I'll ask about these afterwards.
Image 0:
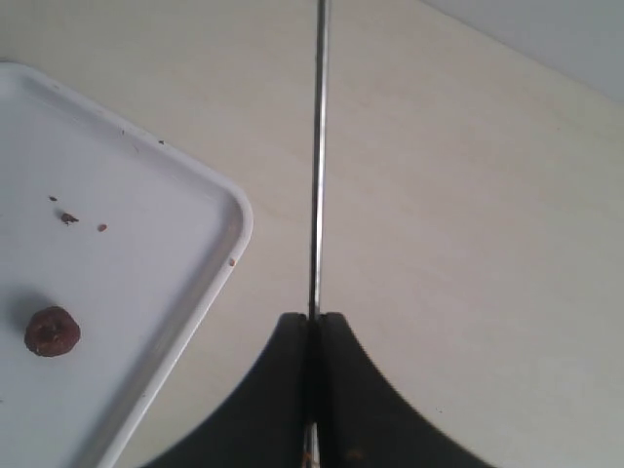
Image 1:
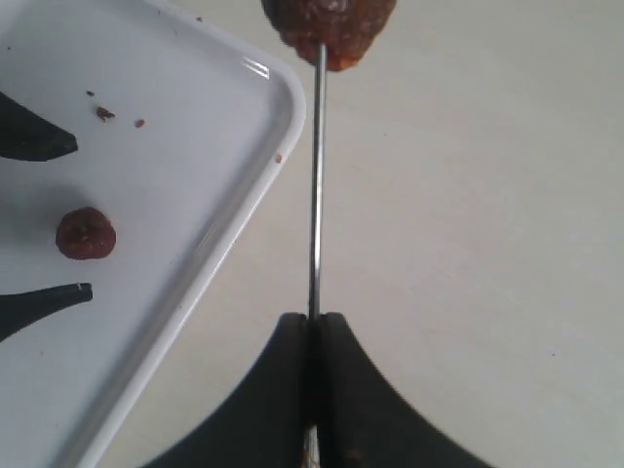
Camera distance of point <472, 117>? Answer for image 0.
The depth of point <472, 117> is 33.6 centimeters.
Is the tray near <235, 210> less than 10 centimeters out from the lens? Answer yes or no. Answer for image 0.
No
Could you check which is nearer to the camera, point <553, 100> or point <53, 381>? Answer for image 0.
Measured from the camera, the closer of point <553, 100> and point <53, 381> is point <53, 381>.
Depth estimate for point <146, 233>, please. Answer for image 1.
Point <146, 233> has a depth from the camera of 22.7 centimeters.
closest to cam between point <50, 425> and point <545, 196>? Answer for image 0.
Of point <50, 425> and point <545, 196>, the one in front from the camera's view is point <50, 425>.
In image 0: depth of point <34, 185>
Measured from the camera, point <34, 185> is 27.1 centimeters away.
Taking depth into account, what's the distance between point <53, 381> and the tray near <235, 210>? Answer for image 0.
Straight-line distance, point <53, 381> to the tray near <235, 210>: 12.7 centimeters.
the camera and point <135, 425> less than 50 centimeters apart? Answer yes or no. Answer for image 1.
Yes
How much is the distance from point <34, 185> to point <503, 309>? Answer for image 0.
A string stretched from point <34, 185> to point <503, 309> would measure 28.3 centimeters.
